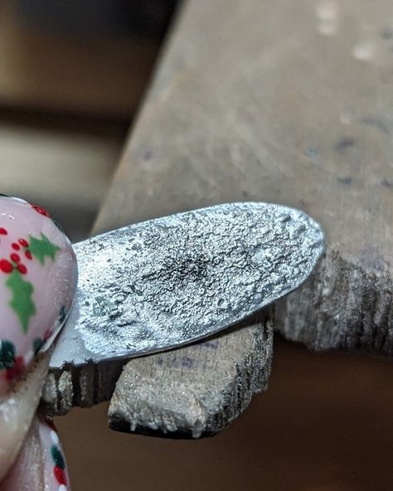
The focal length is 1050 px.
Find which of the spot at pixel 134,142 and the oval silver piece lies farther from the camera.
spot at pixel 134,142

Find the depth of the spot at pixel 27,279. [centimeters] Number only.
7.6

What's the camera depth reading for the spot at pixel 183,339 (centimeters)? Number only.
8.0

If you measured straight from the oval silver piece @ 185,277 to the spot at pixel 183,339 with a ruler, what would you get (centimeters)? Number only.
0.5

